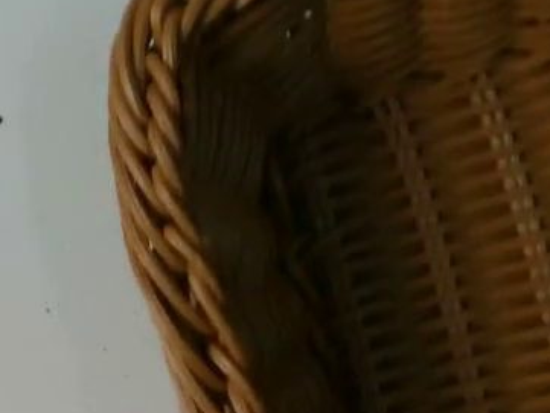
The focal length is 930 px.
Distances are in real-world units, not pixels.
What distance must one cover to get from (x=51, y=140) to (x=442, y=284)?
4.22 inches

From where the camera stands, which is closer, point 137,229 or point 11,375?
point 137,229

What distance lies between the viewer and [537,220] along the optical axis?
23.5 centimetres

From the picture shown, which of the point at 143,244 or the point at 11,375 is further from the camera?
the point at 11,375

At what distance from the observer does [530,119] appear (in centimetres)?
23.6

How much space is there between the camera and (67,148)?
0.802ft

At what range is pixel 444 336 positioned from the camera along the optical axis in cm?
23.3

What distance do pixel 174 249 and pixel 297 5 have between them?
59mm

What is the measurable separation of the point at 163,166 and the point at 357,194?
0.224 feet

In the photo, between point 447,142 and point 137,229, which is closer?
point 137,229

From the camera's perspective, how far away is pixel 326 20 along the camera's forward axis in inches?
8.13

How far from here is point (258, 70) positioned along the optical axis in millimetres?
208

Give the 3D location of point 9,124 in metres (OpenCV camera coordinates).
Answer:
(-0.070, -0.022, 0.245)

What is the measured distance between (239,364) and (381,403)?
0.221 feet

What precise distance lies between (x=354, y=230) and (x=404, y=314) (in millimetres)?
24

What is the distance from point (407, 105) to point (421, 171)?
0.017 m

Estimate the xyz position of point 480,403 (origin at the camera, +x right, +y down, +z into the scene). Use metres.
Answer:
(0.049, 0.048, 0.231)

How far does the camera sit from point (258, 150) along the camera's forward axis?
0.220 metres

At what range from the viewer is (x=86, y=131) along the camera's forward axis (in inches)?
9.64

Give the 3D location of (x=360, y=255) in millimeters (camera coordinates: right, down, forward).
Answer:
(21, 12, 233)

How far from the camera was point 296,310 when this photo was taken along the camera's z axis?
0.723ft
